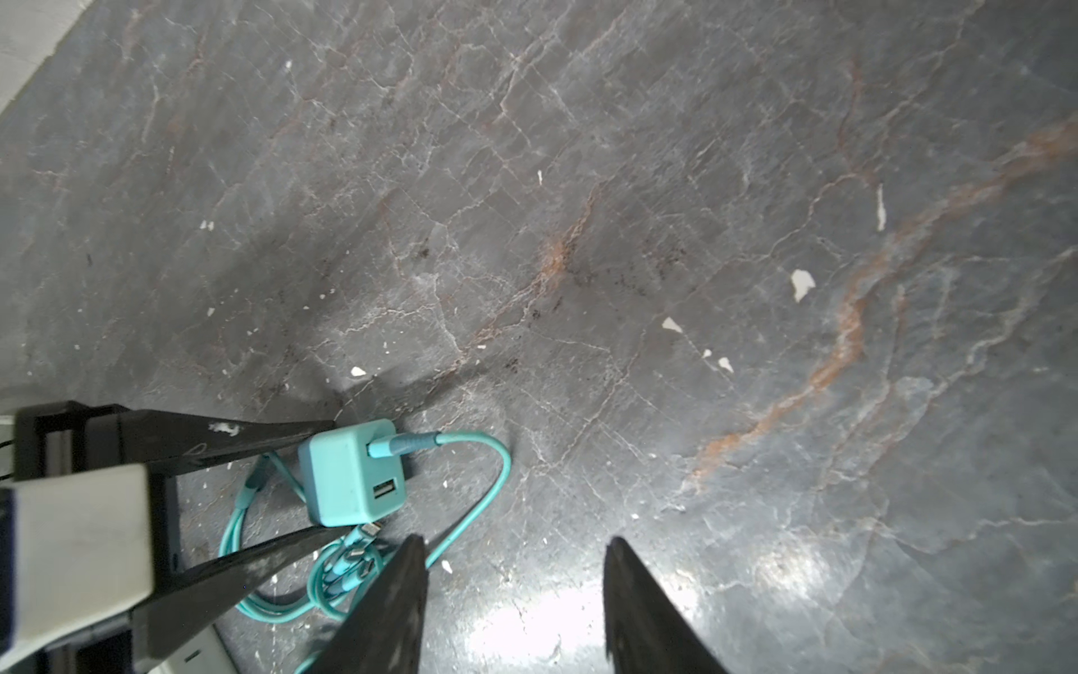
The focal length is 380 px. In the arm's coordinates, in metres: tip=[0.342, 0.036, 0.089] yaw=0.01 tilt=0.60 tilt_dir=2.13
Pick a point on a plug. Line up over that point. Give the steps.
Plug: at (352, 472)
Spot straight below the gripper: (571, 463)
Offset right in the image ≈ -0.091 m
Offset up in the image ≈ -0.003 m
Image right, in the arm's axes = (cos(yaw), sin(yaw)) = (cos(0.01), sin(0.01)) = (1.000, 0.010)
Image up, in the arm's axes = (-sin(yaw), cos(yaw)) = (-0.010, 1.000)
Move = offset right · image right + offset up · image up = -0.091 · (1.000, 0.010) + (-0.003) · (-0.010, 1.000) = (-0.091, -0.004) m
Target = tip + move = (0.342, 0.036) + (-0.091, -0.004) = (0.251, 0.032) m
Length of the move = √((-0.091)² + (-0.004)²) = 0.091 m
Lined up already (within 0.02 m)? 0.091 ≥ 0.02, so no
